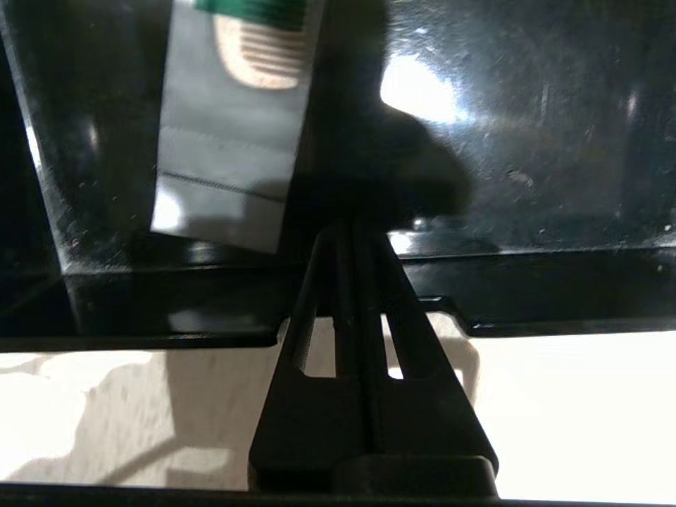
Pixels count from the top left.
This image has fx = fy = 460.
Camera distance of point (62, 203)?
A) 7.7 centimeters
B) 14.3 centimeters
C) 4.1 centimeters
B
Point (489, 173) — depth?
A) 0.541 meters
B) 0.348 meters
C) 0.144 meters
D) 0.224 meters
C
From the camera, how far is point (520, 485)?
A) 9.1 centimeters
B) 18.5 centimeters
B
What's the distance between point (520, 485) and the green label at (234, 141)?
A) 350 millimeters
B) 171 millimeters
B
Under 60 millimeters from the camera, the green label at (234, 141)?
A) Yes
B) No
B
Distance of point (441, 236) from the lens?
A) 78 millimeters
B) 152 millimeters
B
